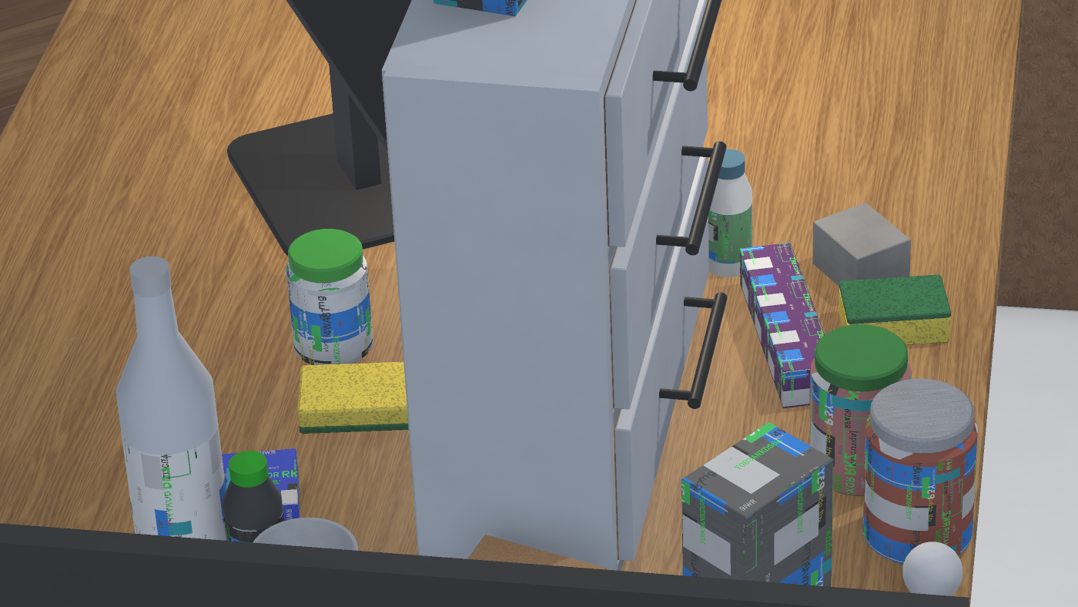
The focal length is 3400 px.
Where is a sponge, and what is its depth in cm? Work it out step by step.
Location: (898, 306)
Endpoints: (840, 315), (949, 307)
Span in pixels = √((949 - 840)² + (315 - 307)²) = 109 px
Physical span ≈ 9.5 cm
Distance = focal length · physical span / span in pixels = 3400 · 9.5 / 109 = 296.3 cm
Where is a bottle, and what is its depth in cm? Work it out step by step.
Location: (169, 420)
Endpoints: (118, 406), (214, 395)
Span in pixels = √((214 - 118)² + (406 - 395)²) = 97 px
Physical span ≈ 7.5 cm
Distance = focal length · physical span / span in pixels = 3400 · 7.5 / 97 = 262.9 cm
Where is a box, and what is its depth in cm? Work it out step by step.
Location: (781, 317)
Endpoints: (757, 332), (815, 312)
Span in pixels = √((815 - 757)² + (332 - 312)²) = 61 px
Physical span ≈ 5.5 cm
Distance = focal length · physical span / span in pixels = 3400 · 5.5 / 61 = 306.6 cm
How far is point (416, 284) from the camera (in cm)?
256.9
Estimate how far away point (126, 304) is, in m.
3.065
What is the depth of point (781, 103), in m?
3.296
